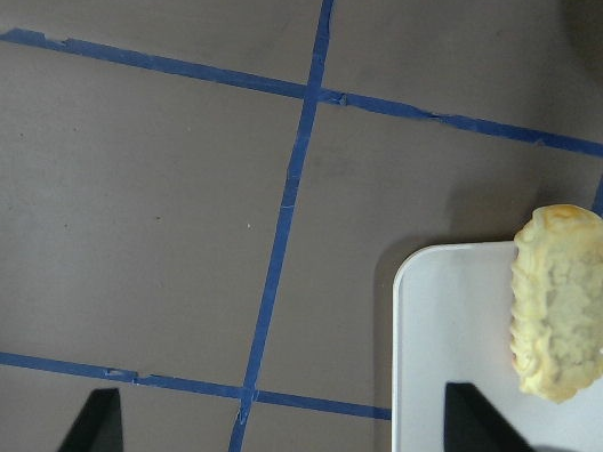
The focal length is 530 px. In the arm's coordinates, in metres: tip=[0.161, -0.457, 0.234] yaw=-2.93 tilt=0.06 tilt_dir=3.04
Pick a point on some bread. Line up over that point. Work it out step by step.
Bread: pixel (559, 265)
Going straight down, the gripper lands at: (239, 242)
Error right in the image ≈ 0.214 m
Error up in the image ≈ -0.012 m
Image right, in the arm's axes = (cos(yaw), sin(yaw)) = (cos(-2.93), sin(-2.93)) = (-0.978, -0.210)
Image up, in the arm's axes = (-sin(yaw), cos(yaw)) = (0.210, -0.978)
Move = error right × image right + error up × image up = 0.214 × (-0.978, -0.210) + (-0.012) × (0.210, -0.978) = (-0.212, -0.033) m
Goal = tip + move = (0.161, -0.457) + (-0.212, -0.033) = (-0.051, -0.490) m
Distance to move = √((-0.212)² + (-0.033)²) = 0.215 m
Lined up before moving (within 0.02 m)? 0.215 ≥ 0.02, so no
